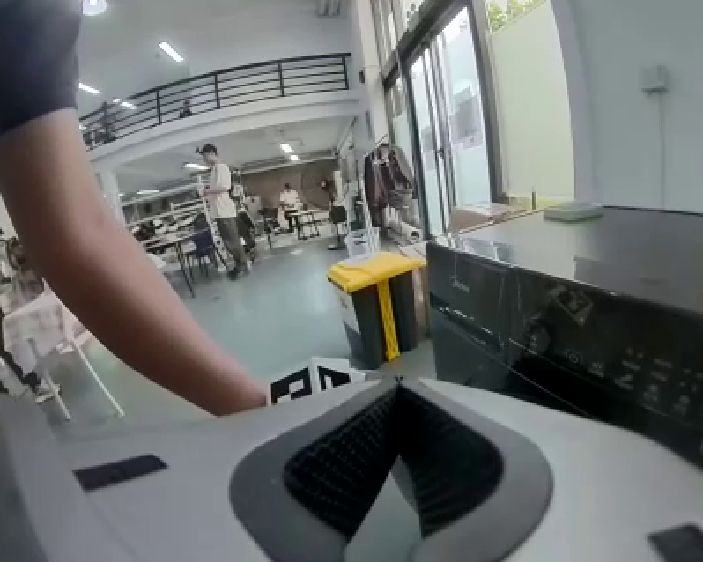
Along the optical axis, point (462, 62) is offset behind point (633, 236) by 146 cm.
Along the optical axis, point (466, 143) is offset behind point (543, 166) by 78 cm.
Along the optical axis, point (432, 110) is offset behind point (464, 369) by 197 cm.
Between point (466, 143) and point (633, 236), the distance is 226 cm.
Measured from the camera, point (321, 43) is 406 cm away.
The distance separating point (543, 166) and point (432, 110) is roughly 162 cm.
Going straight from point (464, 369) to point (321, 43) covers 601 cm.
